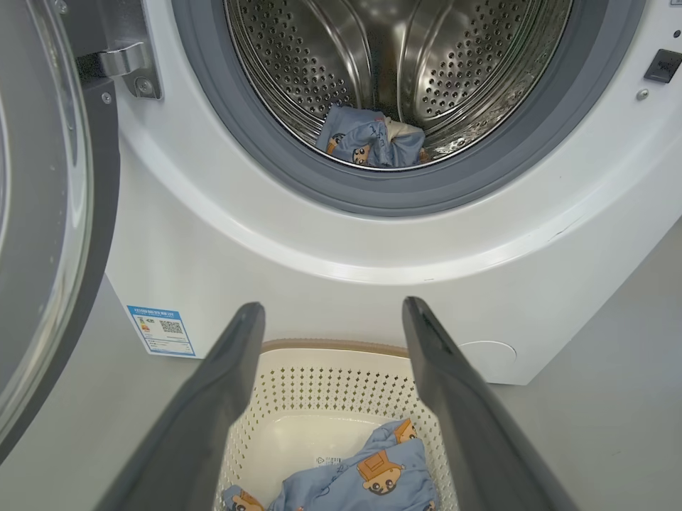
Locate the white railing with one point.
I don't see the white railing anywhere in the frame.
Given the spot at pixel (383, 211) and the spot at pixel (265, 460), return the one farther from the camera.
I think the spot at pixel (265, 460).
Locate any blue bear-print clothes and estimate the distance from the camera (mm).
(372, 138), 450mm
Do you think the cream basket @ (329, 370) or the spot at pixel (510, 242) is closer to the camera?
The spot at pixel (510, 242) is nearer.
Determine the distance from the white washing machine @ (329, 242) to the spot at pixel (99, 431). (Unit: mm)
Looks like 378mm.
